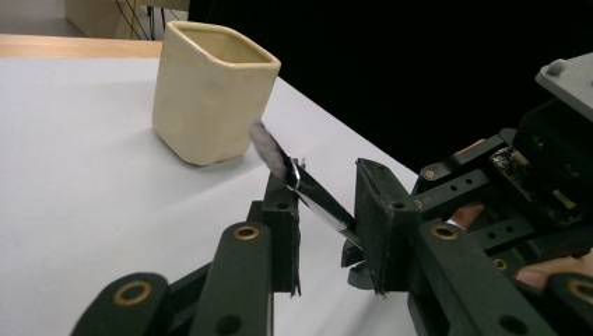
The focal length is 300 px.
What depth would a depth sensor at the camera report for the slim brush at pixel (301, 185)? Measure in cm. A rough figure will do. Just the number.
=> 9
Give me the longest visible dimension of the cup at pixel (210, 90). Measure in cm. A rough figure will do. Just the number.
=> 13
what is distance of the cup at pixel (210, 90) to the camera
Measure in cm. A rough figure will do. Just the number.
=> 23
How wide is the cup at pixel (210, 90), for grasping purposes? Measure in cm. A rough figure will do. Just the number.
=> 9
